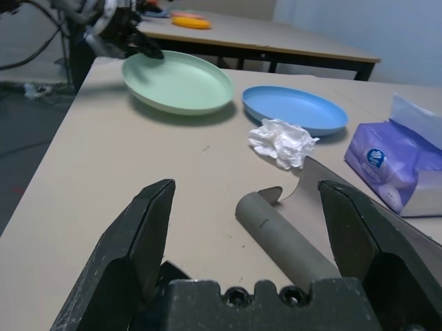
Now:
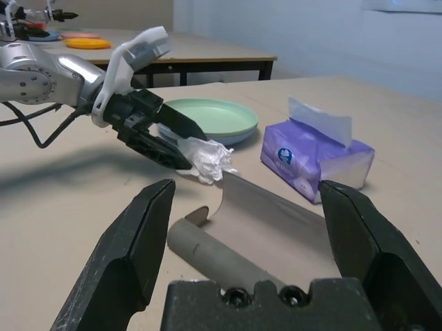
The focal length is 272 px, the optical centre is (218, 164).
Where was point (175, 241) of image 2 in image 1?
[244, 211]
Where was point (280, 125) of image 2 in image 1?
[376, 125]
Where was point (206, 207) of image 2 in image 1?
[280, 189]
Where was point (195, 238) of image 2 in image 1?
[264, 213]
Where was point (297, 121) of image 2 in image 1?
[398, 123]
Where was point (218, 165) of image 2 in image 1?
[299, 152]
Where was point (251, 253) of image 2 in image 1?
[317, 245]
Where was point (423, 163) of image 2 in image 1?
out of view
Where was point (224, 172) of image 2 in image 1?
[306, 157]
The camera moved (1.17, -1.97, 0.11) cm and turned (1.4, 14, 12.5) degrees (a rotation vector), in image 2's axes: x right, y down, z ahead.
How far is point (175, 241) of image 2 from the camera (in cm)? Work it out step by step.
Match in image 1: (244, 211)
Lens distortion: small
Corrected for the turn = (244, 211) rotated by (-1.4, -14, -12.5) degrees = (188, 218)
Parallax in y = 218 - 241 = -23 px
Pixels from centre = 218 - 164 = 54 px
Depth = (focal length * move down - pixels from centre * move ahead) / parallax = (272 * (-1.97) - 54 * 0.11) / (-23) = (-535.84 - 5.94) / (-23) = -541.78 / (-23) = 23.6 cm
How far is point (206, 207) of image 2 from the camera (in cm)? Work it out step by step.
Match in image 1: (280, 189)
Lens distortion: small
Corrected for the turn = (280, 189) rotated by (-1.4, -14, -12.5) degrees = (218, 188)
Parallax in y = 188 - 207 = -19 px
Pixels from centre = 188 - 164 = 24 px
Depth = (focal length * move down - pixels from centre * move ahead) / parallax = (272 * (-1.97) - 24 * 0.11) / (-19) = (-535.84 - 2.64) / (-19) = -538.48 / (-19) = 28.3 cm
